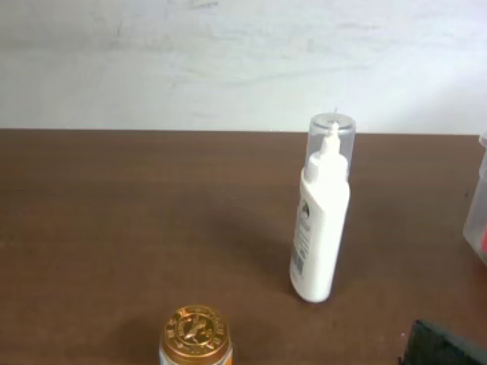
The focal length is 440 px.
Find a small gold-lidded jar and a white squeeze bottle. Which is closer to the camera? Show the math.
Small gold-lidded jar: at (194, 352), depth ≈ 24.7 cm
White squeeze bottle: at (325, 193), depth ≈ 29.6 cm
Compare the depths: 24.7 < 29.6
Closer to the camera: small gold-lidded jar
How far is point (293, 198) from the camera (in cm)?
47.7
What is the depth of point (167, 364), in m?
0.256
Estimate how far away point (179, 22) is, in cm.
56.4
